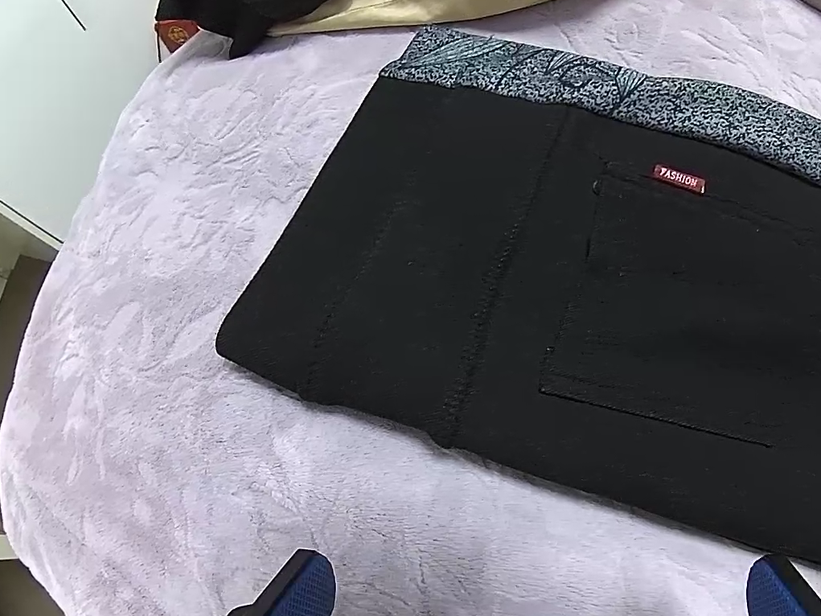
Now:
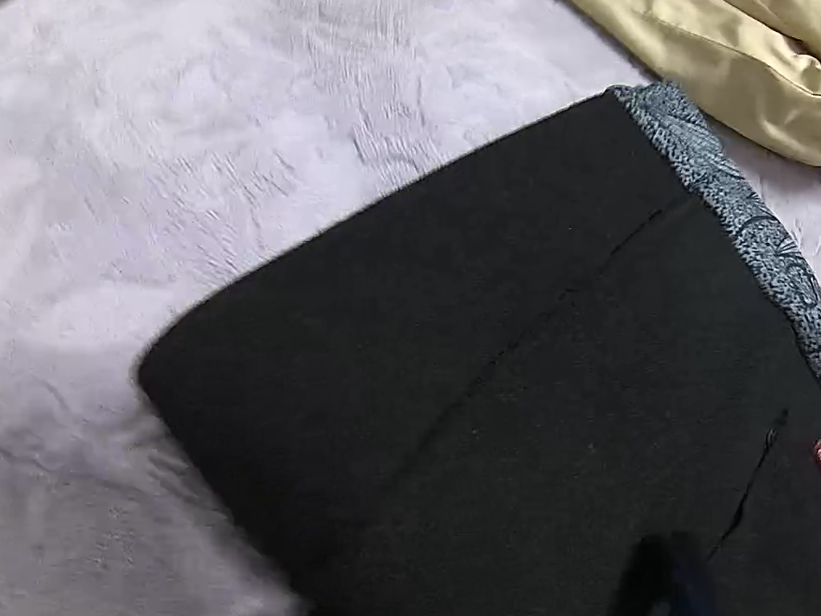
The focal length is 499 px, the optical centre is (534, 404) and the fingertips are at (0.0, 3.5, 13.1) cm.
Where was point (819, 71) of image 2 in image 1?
out of view
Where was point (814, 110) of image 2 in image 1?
out of view
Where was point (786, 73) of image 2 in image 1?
out of view
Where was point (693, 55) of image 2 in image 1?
out of view
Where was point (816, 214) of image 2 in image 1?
[624, 12]
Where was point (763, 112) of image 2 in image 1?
out of view
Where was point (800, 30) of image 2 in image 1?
out of view
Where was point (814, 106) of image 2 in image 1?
out of view
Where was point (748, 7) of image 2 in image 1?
out of view
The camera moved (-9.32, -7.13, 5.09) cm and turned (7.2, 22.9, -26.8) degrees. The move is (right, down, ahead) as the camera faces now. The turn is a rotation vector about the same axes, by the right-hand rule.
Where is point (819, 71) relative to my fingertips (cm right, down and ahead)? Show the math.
Match in image 1: out of view, so can't triangulate
Estimated depth ≈ 14.2 cm
Right of the camera ≈ 11.5 cm
Down from the camera ≈ -13.3 cm
Offset = (right, down, depth) - fingertips = (11.5, -13.3, 14.2) - (0.0, 3.5, 13.1) = (11.5, -16.8, 1.1) cm
Would the fingertips close on that exact spot? no
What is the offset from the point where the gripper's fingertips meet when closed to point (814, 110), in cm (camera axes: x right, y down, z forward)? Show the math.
Match in image 1: out of view, so can't triangulate
Estimated depth ≈ 15.0 cm
Right of the camera ≈ 11.2 cm
Down from the camera ≈ -11.7 cm
Offset = (right, down, depth) - fingertips = (11.2, -11.7, 15.0) - (0.0, 3.5, 13.1) = (11.2, -15.2, 1.9) cm
Would the fingertips close on that exact spot? no
